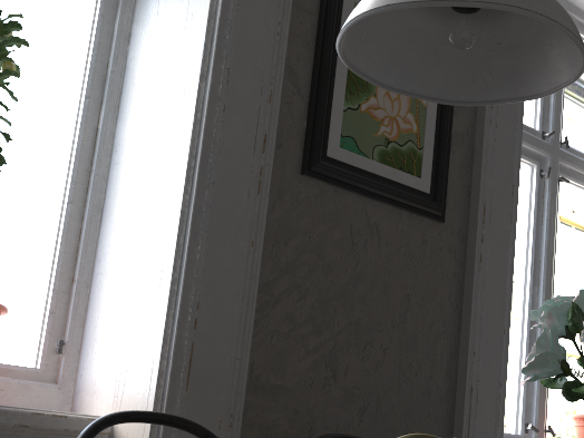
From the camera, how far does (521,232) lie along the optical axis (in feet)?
30.6

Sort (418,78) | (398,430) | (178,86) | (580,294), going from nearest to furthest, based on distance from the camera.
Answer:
(580,294) → (418,78) → (178,86) → (398,430)

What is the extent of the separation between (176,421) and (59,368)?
0.57 metres

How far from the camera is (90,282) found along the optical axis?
2.50m

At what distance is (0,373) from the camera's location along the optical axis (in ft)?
7.75

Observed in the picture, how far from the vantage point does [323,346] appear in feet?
8.06

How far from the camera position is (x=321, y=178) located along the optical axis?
2503 mm

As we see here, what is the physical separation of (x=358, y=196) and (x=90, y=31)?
2.66ft

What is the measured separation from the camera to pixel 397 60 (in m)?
1.63

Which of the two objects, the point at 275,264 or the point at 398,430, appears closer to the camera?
the point at 275,264

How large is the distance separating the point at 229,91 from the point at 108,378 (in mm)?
714

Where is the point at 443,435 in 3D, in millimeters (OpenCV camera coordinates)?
(415, 598, 2686)

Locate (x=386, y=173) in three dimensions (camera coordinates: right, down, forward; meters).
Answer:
(0.25, -0.12, 2.65)

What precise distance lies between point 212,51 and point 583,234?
8298mm

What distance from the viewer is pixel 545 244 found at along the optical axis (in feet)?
12.1

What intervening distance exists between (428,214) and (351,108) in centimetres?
38

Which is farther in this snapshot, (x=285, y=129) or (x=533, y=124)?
(x=533, y=124)

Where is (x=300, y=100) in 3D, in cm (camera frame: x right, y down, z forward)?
(2, -30, 251)

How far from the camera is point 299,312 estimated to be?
2.42 m

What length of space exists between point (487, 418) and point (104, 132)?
131cm

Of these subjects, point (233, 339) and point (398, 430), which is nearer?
point (233, 339)

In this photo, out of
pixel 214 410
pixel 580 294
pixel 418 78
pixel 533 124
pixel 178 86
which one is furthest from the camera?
pixel 533 124

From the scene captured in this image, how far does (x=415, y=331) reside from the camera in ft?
8.74
